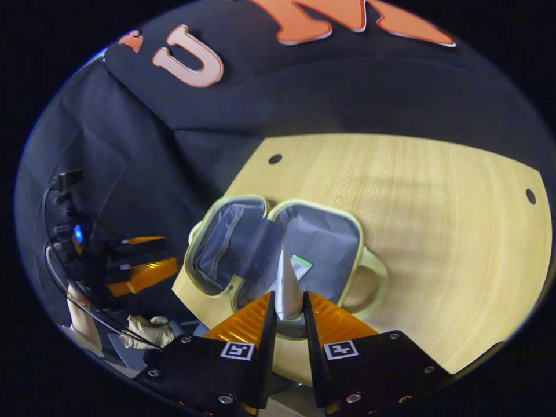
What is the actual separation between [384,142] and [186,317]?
4.907 ft

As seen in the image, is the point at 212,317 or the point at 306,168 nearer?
the point at 212,317

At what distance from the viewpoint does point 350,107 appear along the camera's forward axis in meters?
0.39

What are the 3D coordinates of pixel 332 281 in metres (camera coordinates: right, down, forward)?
(0.107, 0.162, 0.329)

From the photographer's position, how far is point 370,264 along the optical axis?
0.28m

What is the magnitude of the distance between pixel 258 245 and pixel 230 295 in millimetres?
137

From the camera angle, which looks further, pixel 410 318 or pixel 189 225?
pixel 189 225

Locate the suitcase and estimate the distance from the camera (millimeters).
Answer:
(319, 243), 395 millimeters

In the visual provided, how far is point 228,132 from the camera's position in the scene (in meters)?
0.70

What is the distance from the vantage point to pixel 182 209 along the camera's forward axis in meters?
0.90

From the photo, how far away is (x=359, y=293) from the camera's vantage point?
304 mm

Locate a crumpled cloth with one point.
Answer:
(148, 333)

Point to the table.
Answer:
[435, 231]

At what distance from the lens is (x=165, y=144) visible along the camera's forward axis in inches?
27.02

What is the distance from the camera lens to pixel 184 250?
102.6 cm

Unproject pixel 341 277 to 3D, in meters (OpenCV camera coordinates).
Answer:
(0.123, 0.150, 0.323)

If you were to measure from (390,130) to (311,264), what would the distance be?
46.0 centimetres

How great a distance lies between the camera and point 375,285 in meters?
0.30

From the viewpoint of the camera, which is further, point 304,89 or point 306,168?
point 306,168

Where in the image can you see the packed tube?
(300,266)

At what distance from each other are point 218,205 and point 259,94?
0.40 m
